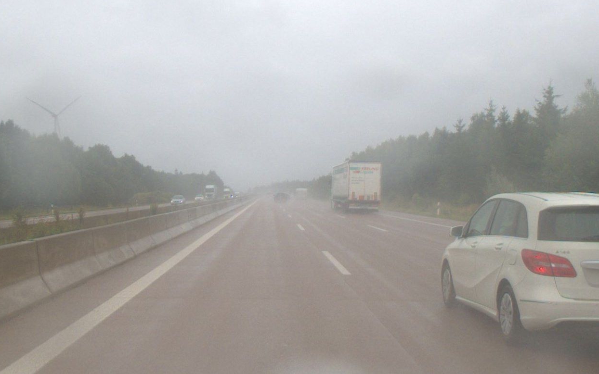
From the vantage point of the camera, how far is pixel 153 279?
1358cm

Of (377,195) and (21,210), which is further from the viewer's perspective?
(377,195)

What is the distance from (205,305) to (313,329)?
240cm

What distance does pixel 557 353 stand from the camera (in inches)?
267

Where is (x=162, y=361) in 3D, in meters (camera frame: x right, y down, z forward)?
(-1.23, 1.50, 6.95)

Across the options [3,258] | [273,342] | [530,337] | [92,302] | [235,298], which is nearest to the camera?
[530,337]

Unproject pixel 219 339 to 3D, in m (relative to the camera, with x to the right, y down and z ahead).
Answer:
(-0.83, 1.51, 8.07)

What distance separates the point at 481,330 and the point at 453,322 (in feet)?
1.27

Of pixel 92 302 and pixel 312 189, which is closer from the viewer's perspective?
pixel 92 302

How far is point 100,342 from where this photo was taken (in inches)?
309

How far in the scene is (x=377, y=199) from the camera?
6014 cm

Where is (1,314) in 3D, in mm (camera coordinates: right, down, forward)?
(-3380, 1380, 8728)

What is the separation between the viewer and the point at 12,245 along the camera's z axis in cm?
1031

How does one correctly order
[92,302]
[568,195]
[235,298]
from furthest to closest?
[235,298], [92,302], [568,195]

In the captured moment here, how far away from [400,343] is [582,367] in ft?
6.88

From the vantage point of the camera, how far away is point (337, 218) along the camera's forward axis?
59939 mm

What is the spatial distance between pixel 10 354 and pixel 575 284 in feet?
16.6

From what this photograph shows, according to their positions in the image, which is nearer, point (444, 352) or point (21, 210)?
point (444, 352)

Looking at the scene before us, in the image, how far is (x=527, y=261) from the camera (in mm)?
7627

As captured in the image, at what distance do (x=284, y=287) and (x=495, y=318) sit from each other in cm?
476

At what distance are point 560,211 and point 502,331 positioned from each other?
2.42 m

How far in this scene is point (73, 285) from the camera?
40.5ft

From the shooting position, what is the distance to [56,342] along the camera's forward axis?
25.5 feet
